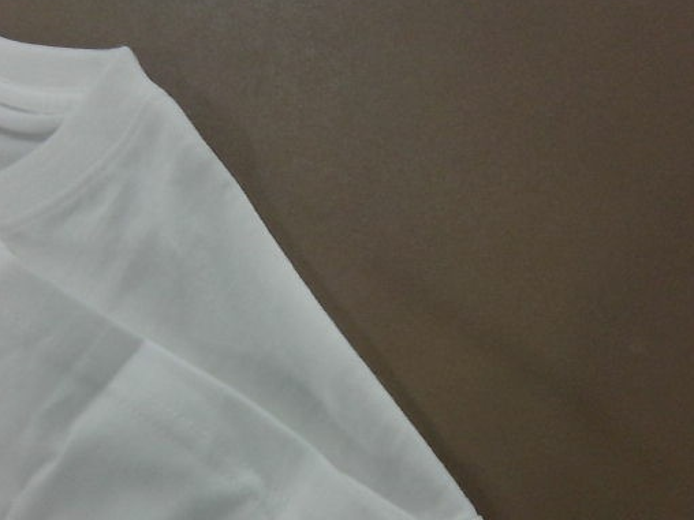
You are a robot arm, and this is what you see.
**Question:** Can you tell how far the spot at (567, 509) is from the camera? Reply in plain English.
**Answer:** Looks like 17.9 cm.

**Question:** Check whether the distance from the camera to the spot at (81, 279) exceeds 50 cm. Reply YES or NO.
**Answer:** NO

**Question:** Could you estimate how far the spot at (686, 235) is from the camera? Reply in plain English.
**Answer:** I'd estimate 18.8 cm.

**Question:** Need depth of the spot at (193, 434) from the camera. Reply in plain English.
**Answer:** 19.0 cm or so.

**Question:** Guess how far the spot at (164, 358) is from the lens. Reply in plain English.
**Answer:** It's roughly 20.1 cm from the lens.

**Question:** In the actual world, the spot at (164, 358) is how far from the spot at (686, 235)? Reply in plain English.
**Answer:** They're about 16.5 cm apart.

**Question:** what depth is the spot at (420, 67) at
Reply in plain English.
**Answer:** Its depth is about 21.7 cm.

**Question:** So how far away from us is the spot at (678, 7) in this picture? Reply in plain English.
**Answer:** Around 20.4 cm.

